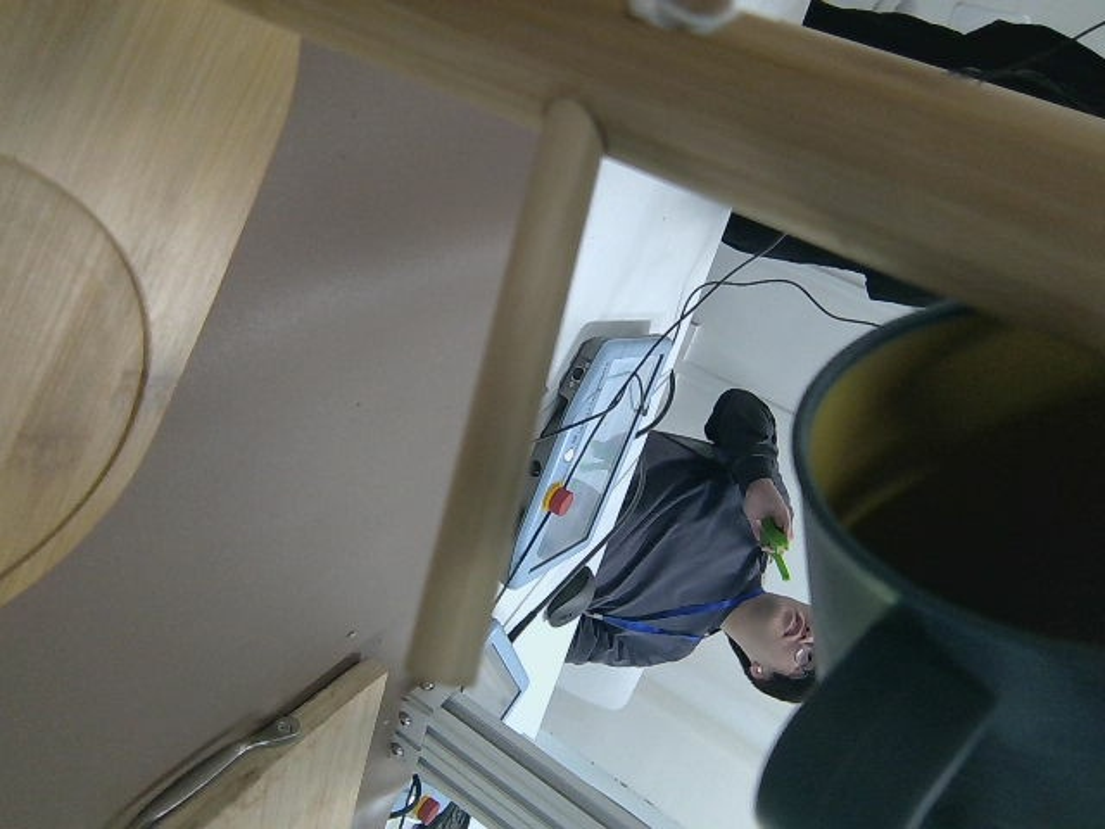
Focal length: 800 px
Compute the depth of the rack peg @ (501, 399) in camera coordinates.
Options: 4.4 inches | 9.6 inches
4.4 inches
